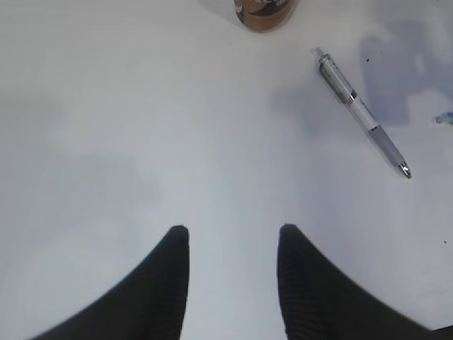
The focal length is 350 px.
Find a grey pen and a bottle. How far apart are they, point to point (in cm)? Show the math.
Grey pen: pixel (329, 70), depth ≈ 33.2 cm
Bottle: pixel (262, 15), depth ≈ 31.7 cm
Offset across the image ≈ 8.0 cm
Depth offset = 33.2 − 31.7 = 1.5 cm
Distance = √(offset across the image² + depth offset²) = √(8.0² + 1.5²) = 8.1 cm
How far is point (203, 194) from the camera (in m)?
0.337
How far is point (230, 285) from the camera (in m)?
0.324
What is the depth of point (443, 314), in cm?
30.5
